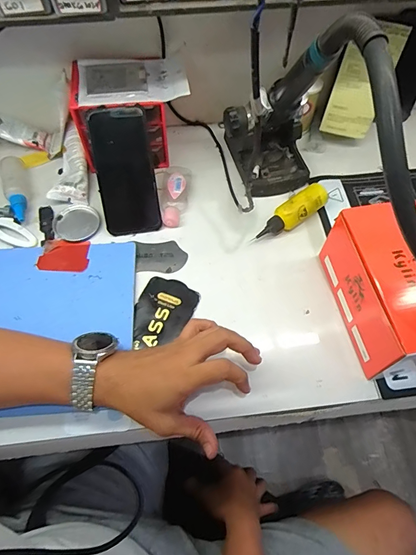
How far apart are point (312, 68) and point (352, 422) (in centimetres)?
103.6

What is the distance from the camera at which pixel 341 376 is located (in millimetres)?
441

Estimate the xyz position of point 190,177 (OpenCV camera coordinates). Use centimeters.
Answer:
(-2.8, -15.4, 58.0)

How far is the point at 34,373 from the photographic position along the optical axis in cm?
38.4

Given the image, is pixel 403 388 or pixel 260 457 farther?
pixel 260 457

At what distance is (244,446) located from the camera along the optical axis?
1113mm

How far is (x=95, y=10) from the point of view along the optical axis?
365mm

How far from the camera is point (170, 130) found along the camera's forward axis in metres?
0.634

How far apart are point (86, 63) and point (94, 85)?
49 millimetres

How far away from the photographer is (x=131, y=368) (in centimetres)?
38.3

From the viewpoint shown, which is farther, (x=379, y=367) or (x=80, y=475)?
(x=80, y=475)

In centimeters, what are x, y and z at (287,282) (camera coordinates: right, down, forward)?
(10.7, 0.7, 50.2)

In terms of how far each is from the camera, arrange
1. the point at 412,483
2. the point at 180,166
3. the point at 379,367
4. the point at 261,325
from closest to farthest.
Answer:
1. the point at 379,367
2. the point at 261,325
3. the point at 180,166
4. the point at 412,483

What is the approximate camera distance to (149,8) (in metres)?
0.374

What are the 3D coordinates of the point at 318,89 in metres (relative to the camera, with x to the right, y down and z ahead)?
(0.166, -0.281, 0.561)

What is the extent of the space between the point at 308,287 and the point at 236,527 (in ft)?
1.121

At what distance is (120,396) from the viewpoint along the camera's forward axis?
14.71 inches

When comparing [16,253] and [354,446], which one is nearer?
[16,253]

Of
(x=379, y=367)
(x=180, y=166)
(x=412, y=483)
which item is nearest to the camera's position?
(x=379, y=367)

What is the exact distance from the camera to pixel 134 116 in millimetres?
489

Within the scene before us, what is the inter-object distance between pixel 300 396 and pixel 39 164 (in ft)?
1.708

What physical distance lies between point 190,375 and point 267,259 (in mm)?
217

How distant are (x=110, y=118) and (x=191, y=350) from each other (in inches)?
12.62
